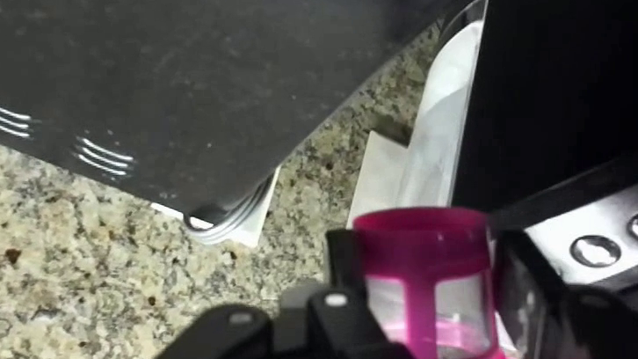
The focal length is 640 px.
Is the surface at [590, 316] nearer the camera than the surface at [29, 118], or is it the reverse? Answer in JSON. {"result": "surface at [590, 316]"}
Tell me the distance between the camera and the surface at [352, 37]. (in centimetres) Answer in JSON. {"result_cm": 15.4}
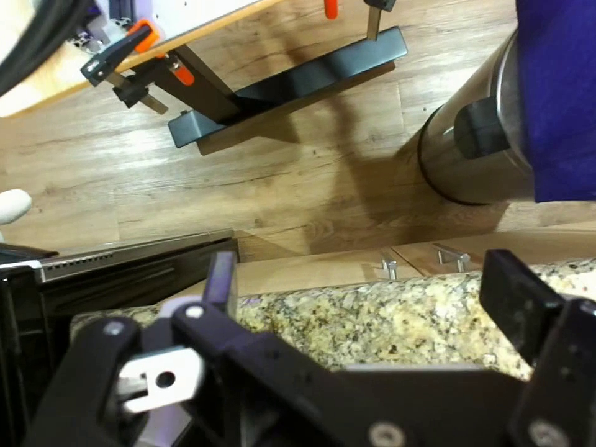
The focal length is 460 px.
Is the surface at [186, 219] nearer the camera than the surface at [120, 66], or is it the reverse? Answer in JSON. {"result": "surface at [120, 66]"}
Tell me the distance between the camera and the surface at [577, 183]. (in centimetres) Answer in JSON. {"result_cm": 52.7}
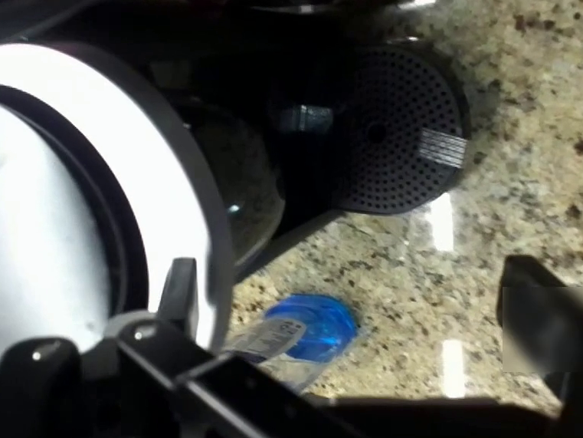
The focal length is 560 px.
Is the surface at [357, 265] nearer the camera than the surface at [529, 4], or is it the reverse? Answer in JSON. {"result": "surface at [529, 4]"}
Tell me the distance between the camera and the surface at [337, 338]. (in centimetres) Answer in JSON. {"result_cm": 46.7}
